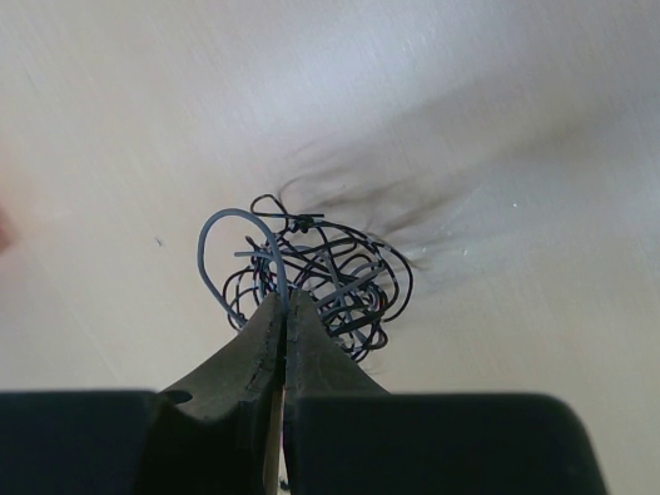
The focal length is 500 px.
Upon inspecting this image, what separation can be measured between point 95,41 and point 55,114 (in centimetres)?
6.0

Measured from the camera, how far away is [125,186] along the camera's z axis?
0.889 feet

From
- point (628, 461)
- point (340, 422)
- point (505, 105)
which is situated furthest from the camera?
point (628, 461)

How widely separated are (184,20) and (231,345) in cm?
16.2

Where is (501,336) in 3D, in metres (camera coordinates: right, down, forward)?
(0.072, 0.037, 0.212)

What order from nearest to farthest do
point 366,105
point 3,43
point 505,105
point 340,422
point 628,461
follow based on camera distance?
point 340,422, point 505,105, point 366,105, point 628,461, point 3,43

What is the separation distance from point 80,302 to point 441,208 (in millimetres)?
278

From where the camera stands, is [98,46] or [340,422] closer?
[340,422]

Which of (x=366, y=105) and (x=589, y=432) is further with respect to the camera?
(x=589, y=432)

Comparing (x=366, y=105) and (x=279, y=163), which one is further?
(x=279, y=163)

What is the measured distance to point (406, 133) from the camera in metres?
0.19

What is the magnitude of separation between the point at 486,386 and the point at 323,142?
0.13 metres

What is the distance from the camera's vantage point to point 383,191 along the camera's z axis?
20.4 cm

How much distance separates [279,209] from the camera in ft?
0.76

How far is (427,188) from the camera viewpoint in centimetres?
19.5

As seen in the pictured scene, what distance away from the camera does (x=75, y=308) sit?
35.8 centimetres

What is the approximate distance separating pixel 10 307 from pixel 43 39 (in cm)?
25.8

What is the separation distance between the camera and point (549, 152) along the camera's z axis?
0.558ft

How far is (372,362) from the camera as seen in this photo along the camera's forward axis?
252 millimetres

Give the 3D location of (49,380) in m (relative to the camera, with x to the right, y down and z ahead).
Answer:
(-0.257, 0.122, 0.440)

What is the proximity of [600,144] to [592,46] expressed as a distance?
3.1 cm

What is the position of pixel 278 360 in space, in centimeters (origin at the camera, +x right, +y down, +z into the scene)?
(-1.0, 2.1, 9.3)

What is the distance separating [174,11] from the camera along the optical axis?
206mm
